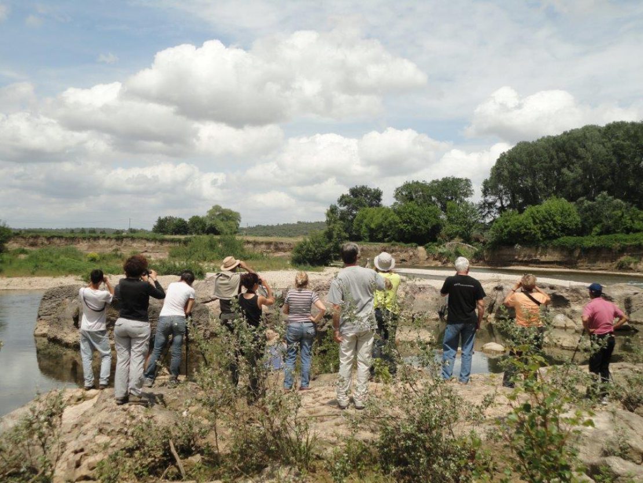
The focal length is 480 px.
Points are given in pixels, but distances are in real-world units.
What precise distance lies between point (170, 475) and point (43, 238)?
5622cm

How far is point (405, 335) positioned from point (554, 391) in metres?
2.42

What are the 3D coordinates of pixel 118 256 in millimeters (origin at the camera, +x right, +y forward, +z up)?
(-18504, 43625, -1373)

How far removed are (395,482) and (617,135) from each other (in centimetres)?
5986

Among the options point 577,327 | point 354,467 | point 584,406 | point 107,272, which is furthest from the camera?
point 107,272

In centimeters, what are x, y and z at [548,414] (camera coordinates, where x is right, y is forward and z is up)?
(167, 354, -128)

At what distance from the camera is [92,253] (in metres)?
41.9

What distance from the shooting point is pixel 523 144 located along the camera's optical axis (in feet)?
199

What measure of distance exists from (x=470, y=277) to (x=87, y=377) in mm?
6109

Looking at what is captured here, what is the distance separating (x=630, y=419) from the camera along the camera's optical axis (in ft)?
17.5

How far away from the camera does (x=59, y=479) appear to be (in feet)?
15.8

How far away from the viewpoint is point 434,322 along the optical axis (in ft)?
60.9

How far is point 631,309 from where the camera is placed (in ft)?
60.1

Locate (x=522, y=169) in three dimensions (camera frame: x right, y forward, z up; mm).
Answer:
(24877, 59156, 8949)

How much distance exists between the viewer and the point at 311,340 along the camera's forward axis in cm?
706

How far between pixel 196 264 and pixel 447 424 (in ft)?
109

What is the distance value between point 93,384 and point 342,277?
4506mm

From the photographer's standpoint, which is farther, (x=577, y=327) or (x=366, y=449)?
(x=577, y=327)

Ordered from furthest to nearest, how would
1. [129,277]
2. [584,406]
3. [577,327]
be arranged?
[577,327]
[129,277]
[584,406]

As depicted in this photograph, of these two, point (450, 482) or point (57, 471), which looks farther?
point (57, 471)

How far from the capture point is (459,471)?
13.5ft

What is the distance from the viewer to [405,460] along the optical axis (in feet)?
15.1

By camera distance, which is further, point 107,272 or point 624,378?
point 107,272
